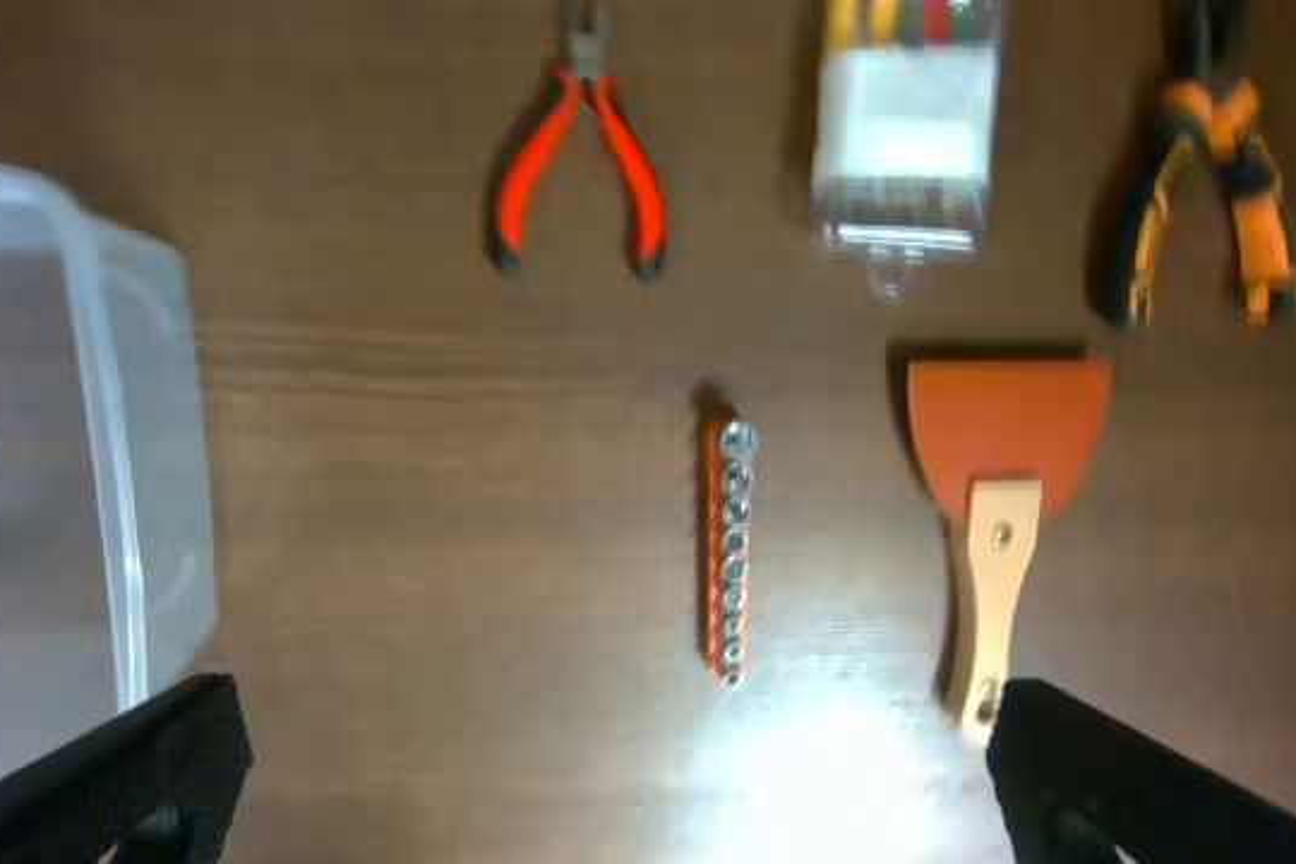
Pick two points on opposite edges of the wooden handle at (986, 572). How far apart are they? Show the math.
True span ≈ 11.8 cm
Edges: (955, 717), (1007, 480)
Span in pixels = sqrt((1007 - 955)^2 + (717 - 480)^2) = 243 px
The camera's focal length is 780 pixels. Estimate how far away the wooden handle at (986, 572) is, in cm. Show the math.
Depth = focal length * true span / span in pixels = 780 * 11.8 / 243 = 37.9 cm
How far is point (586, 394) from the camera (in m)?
0.337
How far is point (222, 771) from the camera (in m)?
0.091
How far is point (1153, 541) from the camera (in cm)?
38.1
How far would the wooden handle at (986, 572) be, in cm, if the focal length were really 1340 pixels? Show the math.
Depth = focal length * true span / span in pixels = 1340 * 11.8 / 243 = 65.1 cm
